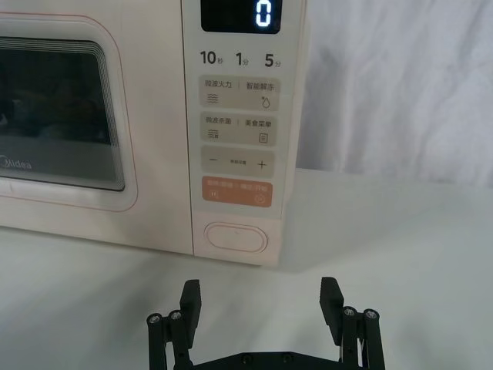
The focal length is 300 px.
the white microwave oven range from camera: 23.9 cm
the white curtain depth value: 52.1 cm
